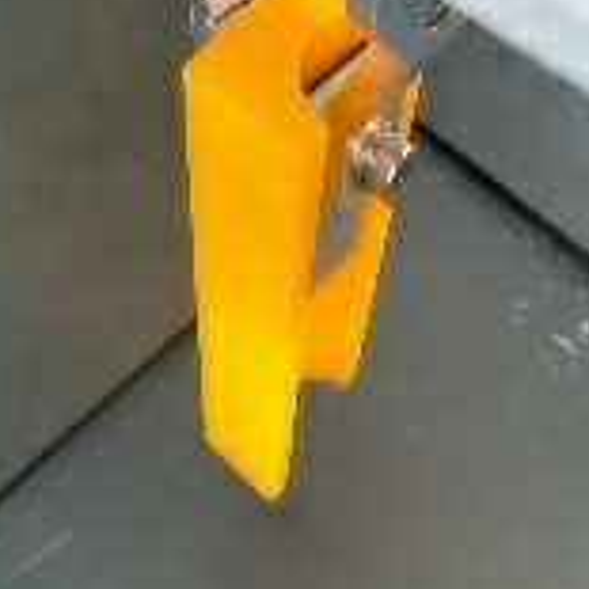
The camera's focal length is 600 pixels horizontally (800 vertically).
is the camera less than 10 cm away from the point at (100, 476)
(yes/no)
No
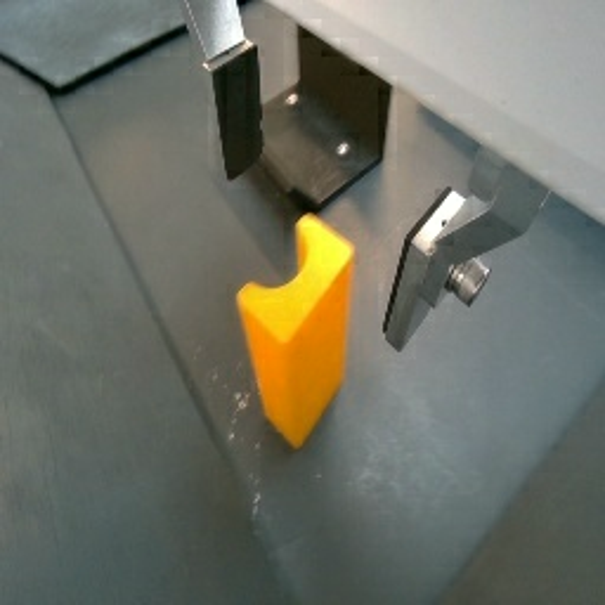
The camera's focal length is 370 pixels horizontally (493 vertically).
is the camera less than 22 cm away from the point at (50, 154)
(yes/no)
No
